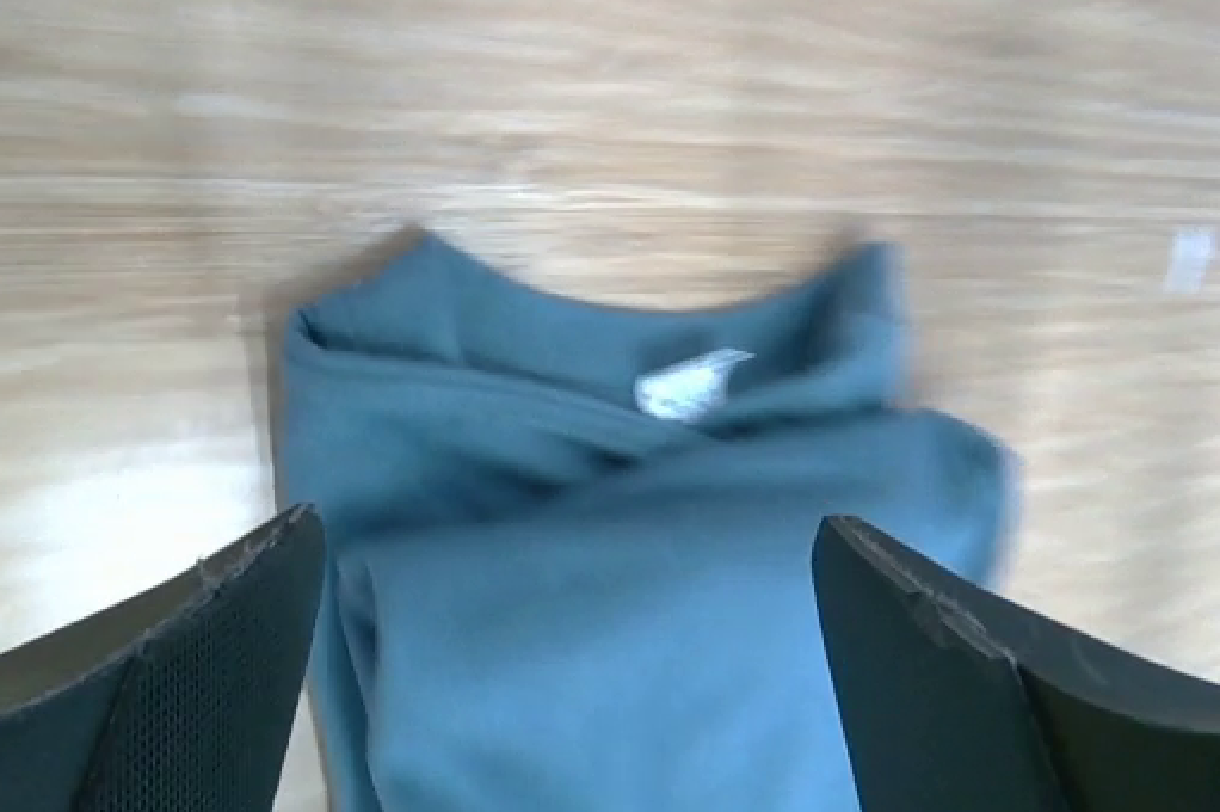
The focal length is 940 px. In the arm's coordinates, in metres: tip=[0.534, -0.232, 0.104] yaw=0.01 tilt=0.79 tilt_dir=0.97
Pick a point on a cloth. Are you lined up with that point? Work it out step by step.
Cloth: pixel (590, 784)
Where the gripper would land, going straight down: (404, 418)
Offset right in the picture ≈ 0.033 m
Offset up in the picture ≈ -0.090 m
Picture right, in the arm's axes = (cos(yaw), sin(yaw)) = (cos(0.01), sin(0.01)) = (1.000, 0.010)
Picture up, in the arm's axes = (-sin(yaw), cos(yaw)) = (-0.010, 1.000)
Move = offset right × picture right + offset up × picture up = 0.033 × (1.000, 0.010) + (-0.090) × (-0.010, 1.000) = (0.034, -0.090) m
New position = tip + move = (0.534, -0.232) + (0.034, -0.090) = (0.568, -0.322) m
Distance to move = √(0.034² + (-0.090)²) = 0.096 m
Lined up (within 0.02 m)? 0.096 ≥ 0.02, so no
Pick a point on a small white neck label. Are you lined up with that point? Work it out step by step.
Small white neck label: pixel (681, 390)
Where the gripper would land, going straight down: (404, 418)
Offset right in the picture ≈ 0.080 m
Offset up in the picture ≈ -0.003 m
Picture right, in the arm's axes = (cos(yaw), sin(yaw)) = (cos(0.01), sin(0.01)) = (1.000, 0.010)
Picture up, in the arm's axes = (-sin(yaw), cos(yaw)) = (-0.010, 1.000)
Move = offset right × picture right + offset up × picture up = 0.080 × (1.000, 0.010) + (-0.003) × (-0.010, 1.000) = (0.080, -0.002) m
New position = tip + move = (0.534, -0.232) + (0.080, -0.002) = (0.614, -0.234) m
Distance to move = √(0.080² + (-0.002)²) = 0.080 m
Lined up (within 0.02 m)? 0.080 ≥ 0.02, so no
